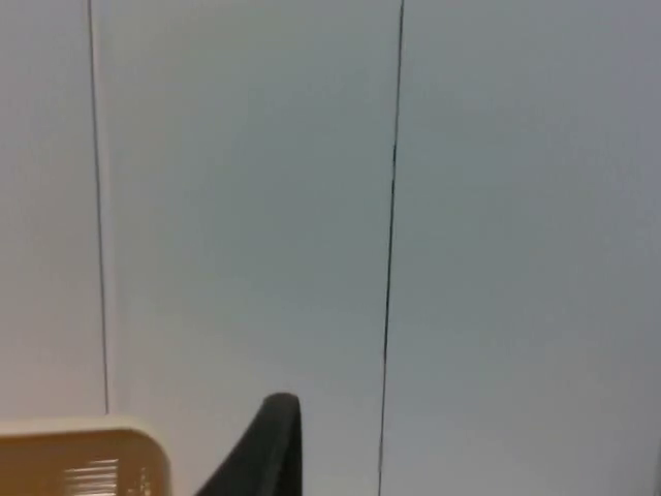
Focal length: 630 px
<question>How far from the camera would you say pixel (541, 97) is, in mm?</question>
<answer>783 mm</answer>
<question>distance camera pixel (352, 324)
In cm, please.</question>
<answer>86.7 cm</answer>
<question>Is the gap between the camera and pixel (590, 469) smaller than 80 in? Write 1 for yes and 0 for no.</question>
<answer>1</answer>
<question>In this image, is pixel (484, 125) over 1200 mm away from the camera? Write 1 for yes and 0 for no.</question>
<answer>0</answer>
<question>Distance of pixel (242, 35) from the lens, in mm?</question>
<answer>783 mm</answer>
